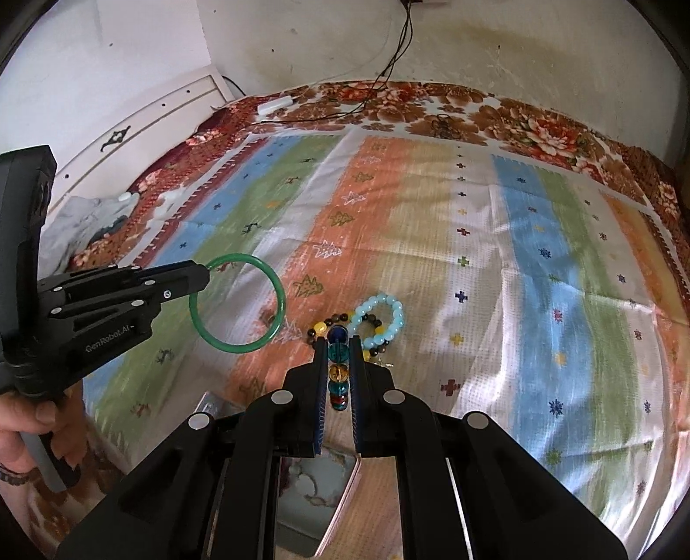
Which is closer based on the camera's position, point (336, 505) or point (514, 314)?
point (336, 505)

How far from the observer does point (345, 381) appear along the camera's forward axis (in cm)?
11.3

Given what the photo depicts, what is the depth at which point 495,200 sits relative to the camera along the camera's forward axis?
418mm

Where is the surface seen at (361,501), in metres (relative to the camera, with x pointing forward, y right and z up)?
(0.175, 0.015, -0.194)

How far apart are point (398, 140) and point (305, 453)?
68.1 centimetres

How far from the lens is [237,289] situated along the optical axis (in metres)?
0.35

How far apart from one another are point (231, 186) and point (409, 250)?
16.79 inches

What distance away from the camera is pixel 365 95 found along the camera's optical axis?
0.79 m

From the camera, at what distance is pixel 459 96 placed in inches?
26.76

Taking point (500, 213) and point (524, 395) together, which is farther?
point (500, 213)

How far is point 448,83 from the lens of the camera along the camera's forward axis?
70.1 cm

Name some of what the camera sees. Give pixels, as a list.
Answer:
- pale blue bead bracelet (383, 320)
- multicoloured bead bracelet (338, 372)

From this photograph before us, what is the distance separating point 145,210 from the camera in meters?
0.56

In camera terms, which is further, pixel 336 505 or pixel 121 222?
pixel 121 222

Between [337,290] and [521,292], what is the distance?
240mm

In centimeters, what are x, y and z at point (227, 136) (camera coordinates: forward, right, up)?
(77.3, -40.6, 50.3)

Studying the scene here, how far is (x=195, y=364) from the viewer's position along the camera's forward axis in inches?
10.86

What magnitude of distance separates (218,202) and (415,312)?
0.45 meters
